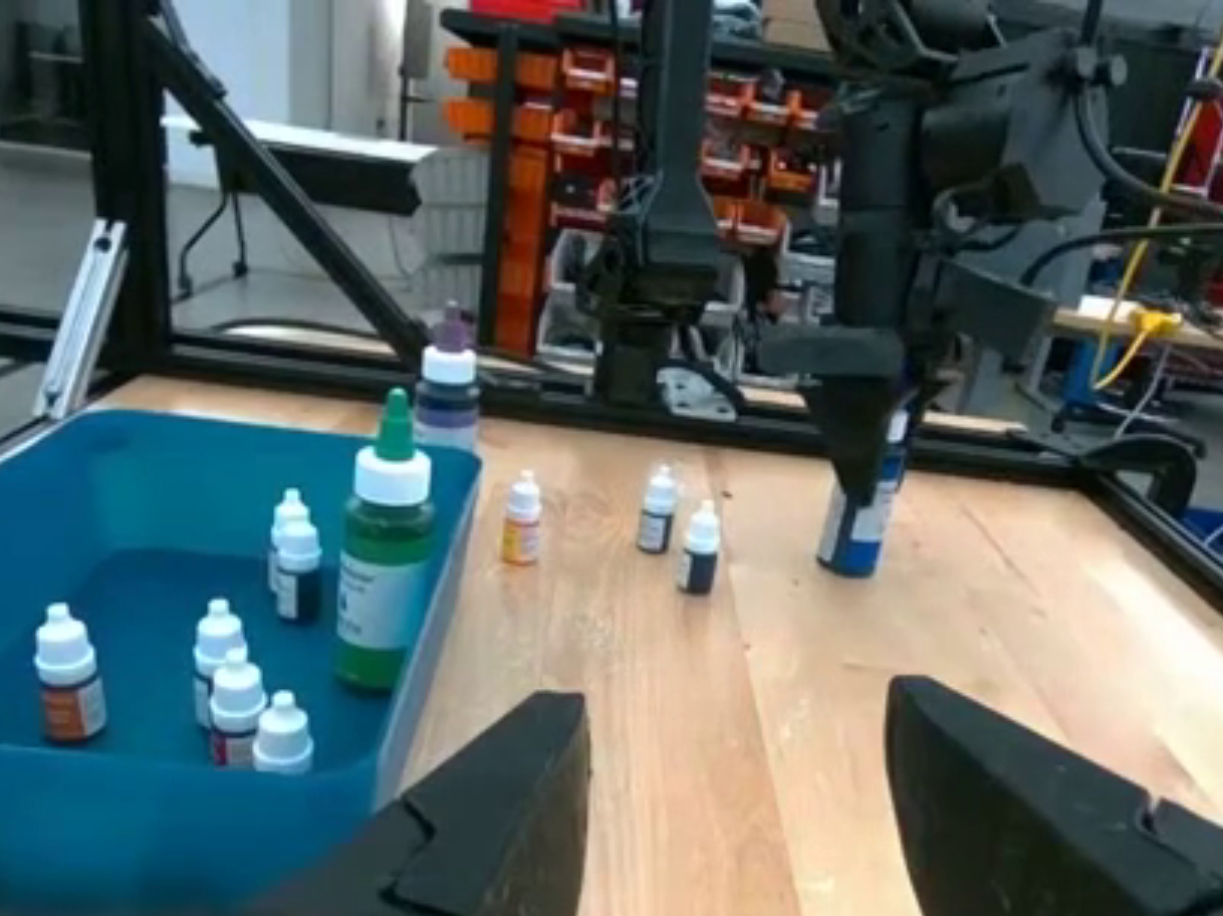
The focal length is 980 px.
Question: Longest visible extent of the taller green bottle seen at x=390, y=510, in m? A rough figure will do. Format: JSON
Answer: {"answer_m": 0.11}

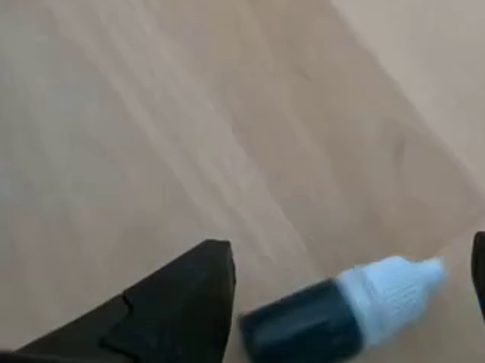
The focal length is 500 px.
Question: Longest visible extent of the small white-capped bottle seen at x=303, y=333, in m? A rough figure will do. Format: JSON
Answer: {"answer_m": 0.05}

